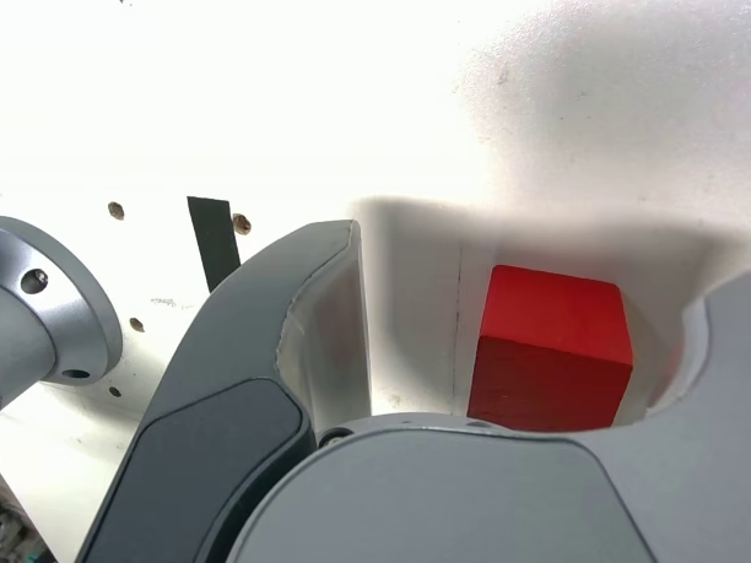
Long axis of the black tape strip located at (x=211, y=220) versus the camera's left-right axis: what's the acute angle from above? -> 87 degrees
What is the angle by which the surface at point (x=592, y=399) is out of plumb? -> 85 degrees
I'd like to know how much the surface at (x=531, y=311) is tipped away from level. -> 88 degrees
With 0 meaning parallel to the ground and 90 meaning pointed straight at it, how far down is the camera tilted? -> 54 degrees
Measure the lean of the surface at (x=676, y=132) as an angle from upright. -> 90 degrees
